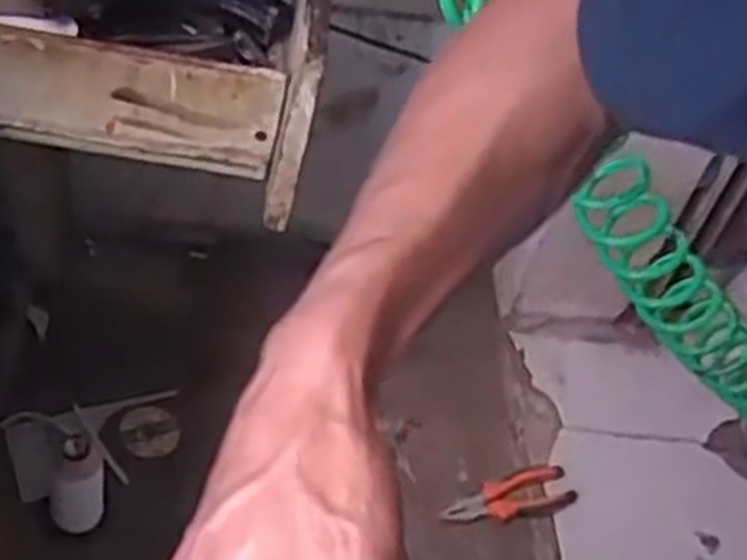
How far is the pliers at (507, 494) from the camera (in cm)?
124.1
